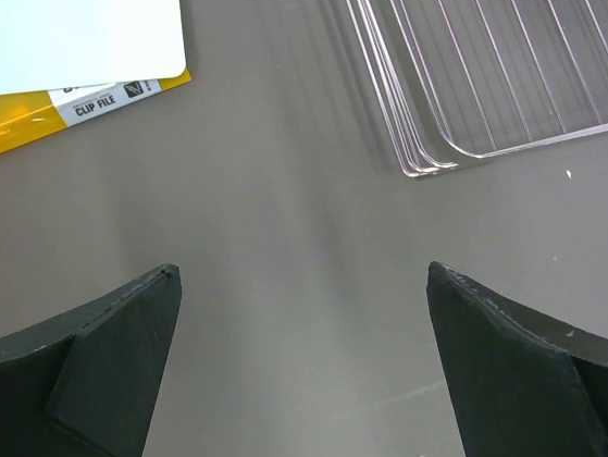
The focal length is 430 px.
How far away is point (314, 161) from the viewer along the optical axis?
31.4 centimetres

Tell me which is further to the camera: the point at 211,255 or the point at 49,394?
the point at 211,255

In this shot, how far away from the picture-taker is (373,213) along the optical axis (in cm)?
31.1

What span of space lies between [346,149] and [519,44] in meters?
0.174

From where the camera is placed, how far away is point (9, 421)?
0.214 ft

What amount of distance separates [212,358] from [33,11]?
0.919ft

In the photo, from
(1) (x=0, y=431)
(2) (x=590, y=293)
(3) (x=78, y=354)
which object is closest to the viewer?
(1) (x=0, y=431)

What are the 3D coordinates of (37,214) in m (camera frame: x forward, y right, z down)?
(0.290, -0.185, -0.009)

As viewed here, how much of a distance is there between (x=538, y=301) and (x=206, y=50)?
12.28 inches

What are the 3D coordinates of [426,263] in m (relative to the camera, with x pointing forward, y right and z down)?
(0.309, 0.089, 0.026)

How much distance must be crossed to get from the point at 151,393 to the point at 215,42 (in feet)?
0.906

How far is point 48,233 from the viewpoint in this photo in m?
0.289

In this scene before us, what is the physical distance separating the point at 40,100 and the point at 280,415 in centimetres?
26.8

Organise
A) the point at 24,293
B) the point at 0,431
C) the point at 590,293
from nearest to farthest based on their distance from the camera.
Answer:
the point at 0,431 → the point at 24,293 → the point at 590,293

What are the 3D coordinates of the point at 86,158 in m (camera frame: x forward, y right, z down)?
(0.299, -0.156, -0.050)

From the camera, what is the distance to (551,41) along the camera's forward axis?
13.68 inches

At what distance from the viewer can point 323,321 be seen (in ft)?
0.971

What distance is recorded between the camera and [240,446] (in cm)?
27.8

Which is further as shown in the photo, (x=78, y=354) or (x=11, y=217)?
(x=11, y=217)

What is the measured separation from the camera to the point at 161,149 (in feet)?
1.000

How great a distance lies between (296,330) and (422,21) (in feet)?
0.860

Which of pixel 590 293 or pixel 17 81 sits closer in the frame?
pixel 17 81

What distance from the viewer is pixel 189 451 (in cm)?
27.5
